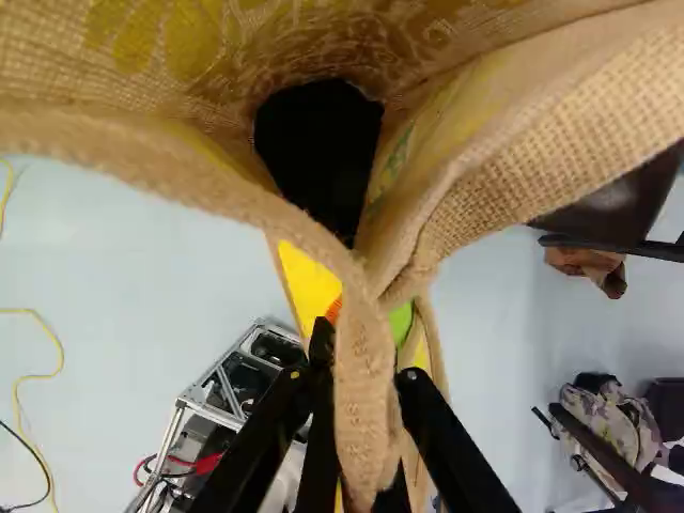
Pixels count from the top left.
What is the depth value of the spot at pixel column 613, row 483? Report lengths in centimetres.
108.1 cm

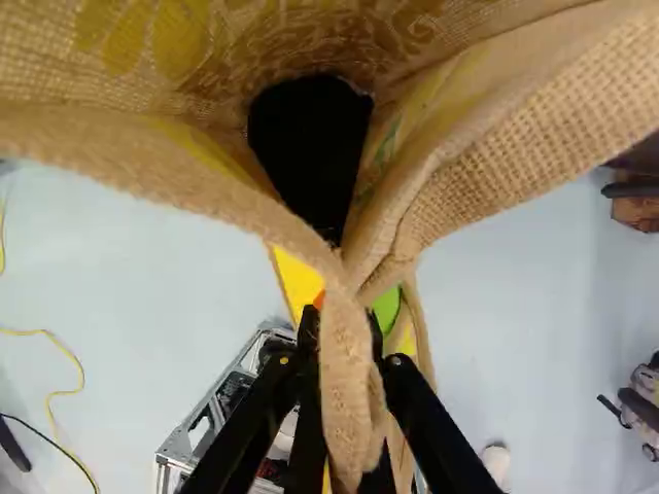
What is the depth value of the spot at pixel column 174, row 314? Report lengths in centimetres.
102.5 cm

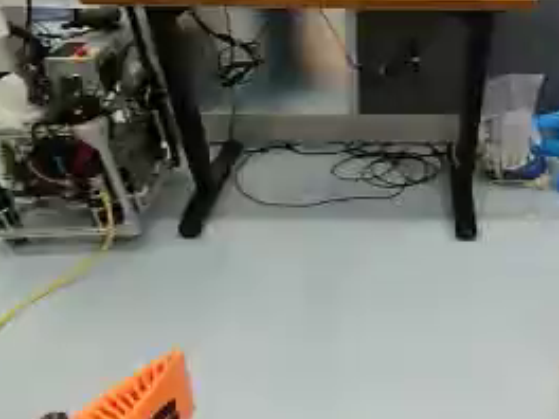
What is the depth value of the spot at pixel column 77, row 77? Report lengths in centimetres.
158.3 cm

